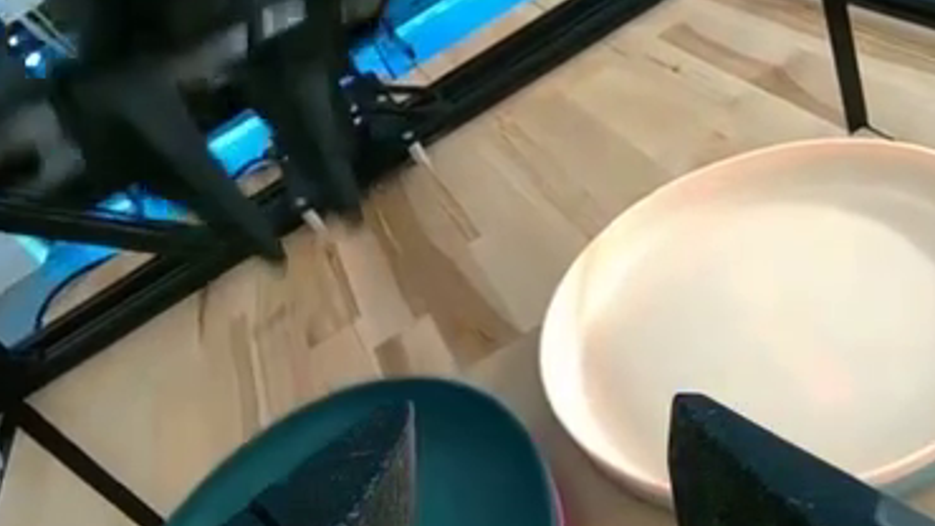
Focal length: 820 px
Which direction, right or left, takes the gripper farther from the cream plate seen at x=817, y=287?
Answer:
left
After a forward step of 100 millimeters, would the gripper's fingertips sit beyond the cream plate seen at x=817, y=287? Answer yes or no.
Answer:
no
